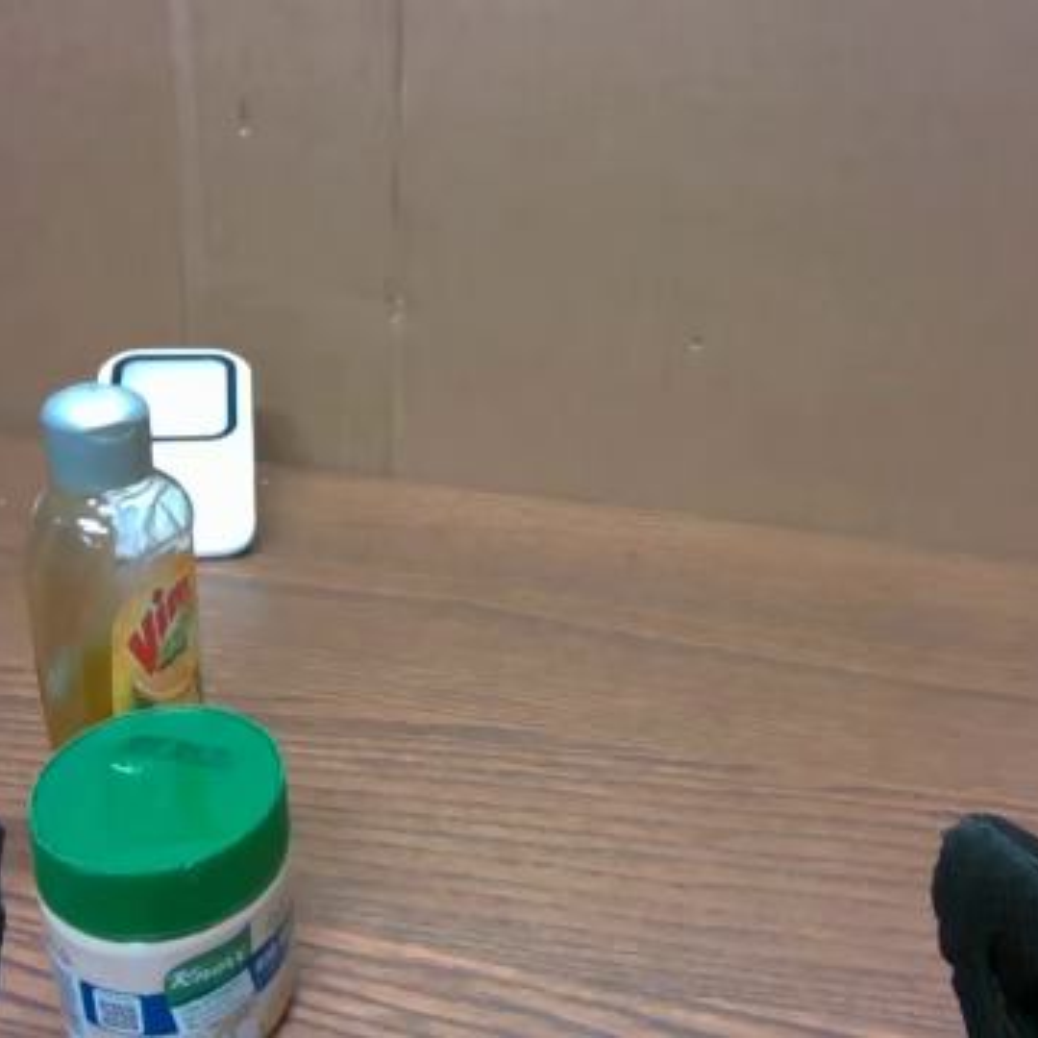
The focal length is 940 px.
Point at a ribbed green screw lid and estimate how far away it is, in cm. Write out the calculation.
Location: (162, 788)
Edge pixels: (31, 833), (287, 813)
Size in pixels = √((287 − 31)² + (833 − 813)²) = 257 px
True size ≈ 6.2 cm
Depth = focal length × true size / size in pixels = 940 × 6.2 / 257 = 22.7 cm
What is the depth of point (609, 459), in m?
0.618
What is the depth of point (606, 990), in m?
0.294
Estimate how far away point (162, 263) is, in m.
0.623
